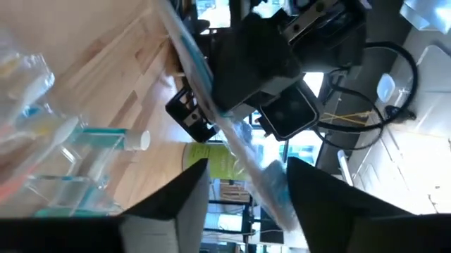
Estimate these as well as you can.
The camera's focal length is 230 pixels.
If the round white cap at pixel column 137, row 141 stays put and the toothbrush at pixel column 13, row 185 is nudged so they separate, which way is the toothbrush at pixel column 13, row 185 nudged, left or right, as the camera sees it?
left
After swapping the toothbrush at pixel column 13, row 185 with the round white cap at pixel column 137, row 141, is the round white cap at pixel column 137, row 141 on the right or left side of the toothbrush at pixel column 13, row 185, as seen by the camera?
left
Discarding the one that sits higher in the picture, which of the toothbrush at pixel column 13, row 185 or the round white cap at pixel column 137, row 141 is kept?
the toothbrush
